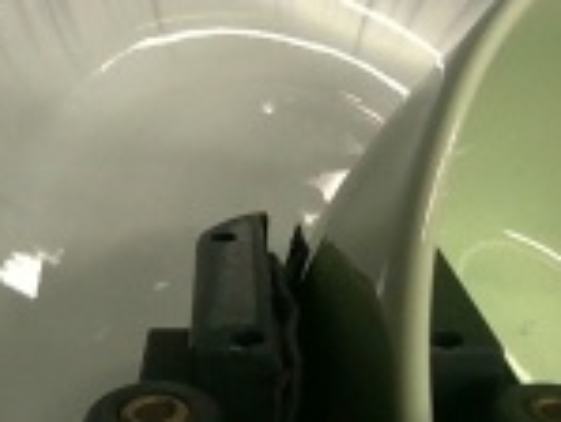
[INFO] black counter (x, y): Black counter not visible.
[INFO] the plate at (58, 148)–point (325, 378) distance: 61 mm.
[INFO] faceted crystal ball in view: No.
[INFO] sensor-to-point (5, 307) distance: 112 mm.
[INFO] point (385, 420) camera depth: 76 mm.
